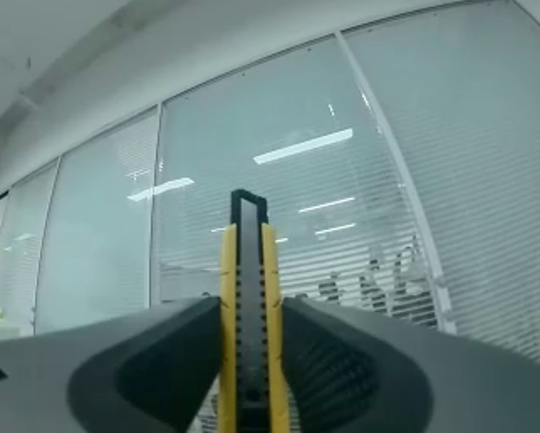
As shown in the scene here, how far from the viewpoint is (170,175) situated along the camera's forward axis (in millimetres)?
1127

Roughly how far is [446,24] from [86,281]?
2170 mm

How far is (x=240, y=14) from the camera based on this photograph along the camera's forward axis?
127.1cm

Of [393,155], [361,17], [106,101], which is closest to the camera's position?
[393,155]

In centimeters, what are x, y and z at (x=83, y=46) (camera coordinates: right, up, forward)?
(-175.2, 153.4, 165.9)

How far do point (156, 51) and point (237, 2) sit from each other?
0.68 metres

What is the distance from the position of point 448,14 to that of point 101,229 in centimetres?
205.7

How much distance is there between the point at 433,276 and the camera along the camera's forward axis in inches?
27.21

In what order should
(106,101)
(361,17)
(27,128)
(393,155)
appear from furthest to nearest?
(27,128) > (106,101) > (361,17) > (393,155)

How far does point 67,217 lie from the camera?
1.34 m

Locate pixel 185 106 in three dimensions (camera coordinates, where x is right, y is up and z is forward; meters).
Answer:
(-0.452, 0.578, 1.213)

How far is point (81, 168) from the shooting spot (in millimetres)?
1422

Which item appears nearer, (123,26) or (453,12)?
(453,12)

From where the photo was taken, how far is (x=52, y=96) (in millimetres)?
2036

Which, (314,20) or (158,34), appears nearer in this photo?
(314,20)

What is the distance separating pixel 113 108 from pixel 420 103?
1808 millimetres

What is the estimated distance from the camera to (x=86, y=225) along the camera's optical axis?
4.108 ft

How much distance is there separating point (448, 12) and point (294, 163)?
1.07m

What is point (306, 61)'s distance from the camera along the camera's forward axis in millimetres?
1032

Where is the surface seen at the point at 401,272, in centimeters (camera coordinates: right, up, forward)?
(40.0, -17.9, 73.8)

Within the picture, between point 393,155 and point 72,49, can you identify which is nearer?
point 393,155

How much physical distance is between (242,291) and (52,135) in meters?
2.62

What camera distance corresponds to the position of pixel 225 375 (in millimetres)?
106
